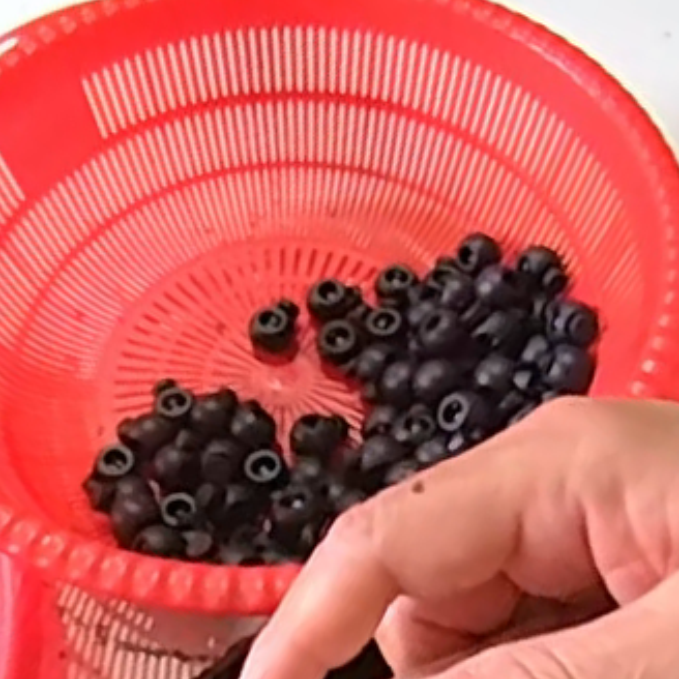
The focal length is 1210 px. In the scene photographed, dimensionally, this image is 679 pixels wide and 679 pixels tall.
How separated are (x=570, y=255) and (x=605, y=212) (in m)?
0.02

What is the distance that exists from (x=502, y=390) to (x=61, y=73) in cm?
18.0

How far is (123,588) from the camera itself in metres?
0.28

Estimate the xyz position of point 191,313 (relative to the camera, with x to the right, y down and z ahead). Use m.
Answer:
(-0.052, -0.009, 0.426)

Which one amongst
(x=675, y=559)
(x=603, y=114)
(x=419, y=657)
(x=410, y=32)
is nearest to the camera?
(x=675, y=559)

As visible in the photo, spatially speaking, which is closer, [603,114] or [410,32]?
[603,114]

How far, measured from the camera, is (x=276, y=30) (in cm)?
42.1

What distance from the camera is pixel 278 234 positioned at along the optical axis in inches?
17.49

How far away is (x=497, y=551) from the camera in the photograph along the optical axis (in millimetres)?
209

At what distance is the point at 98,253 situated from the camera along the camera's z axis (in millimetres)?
433

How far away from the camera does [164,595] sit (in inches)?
11.02

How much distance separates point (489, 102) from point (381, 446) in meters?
0.13

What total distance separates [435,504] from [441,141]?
0.24m

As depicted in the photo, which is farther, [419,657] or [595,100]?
[595,100]

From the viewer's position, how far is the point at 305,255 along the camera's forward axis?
44.2 centimetres

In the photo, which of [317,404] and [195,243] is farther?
[195,243]

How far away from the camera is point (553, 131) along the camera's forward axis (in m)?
0.39

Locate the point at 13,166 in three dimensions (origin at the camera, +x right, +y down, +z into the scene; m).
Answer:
(-0.109, -0.058, 0.398)

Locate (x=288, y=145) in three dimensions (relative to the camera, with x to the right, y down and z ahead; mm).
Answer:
(-19, -72, 447)

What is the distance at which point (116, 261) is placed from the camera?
435 mm

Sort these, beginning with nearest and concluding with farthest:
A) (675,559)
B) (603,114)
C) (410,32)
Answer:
1. (675,559)
2. (603,114)
3. (410,32)

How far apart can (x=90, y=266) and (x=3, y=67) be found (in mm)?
79

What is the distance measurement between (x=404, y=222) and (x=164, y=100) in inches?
3.89
